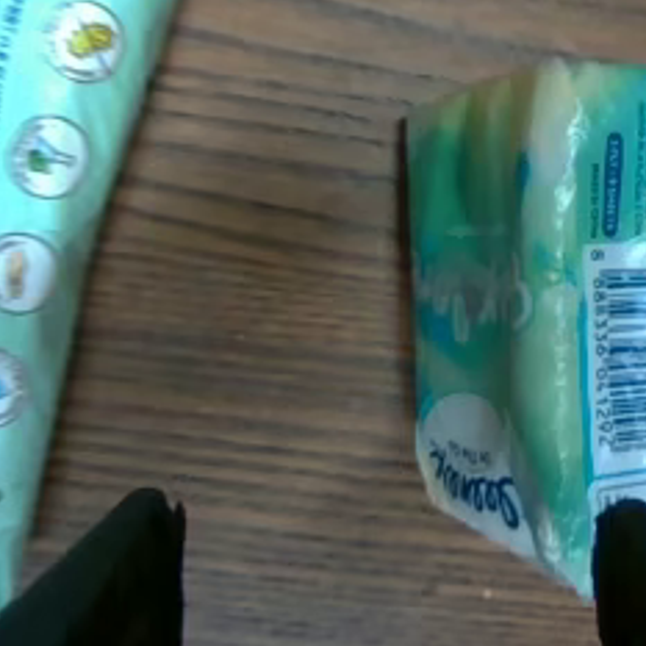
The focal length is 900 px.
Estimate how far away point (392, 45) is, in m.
0.17
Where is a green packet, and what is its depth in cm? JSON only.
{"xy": [547, 153], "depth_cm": 12.7}
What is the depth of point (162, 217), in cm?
16.9
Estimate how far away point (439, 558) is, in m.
0.17
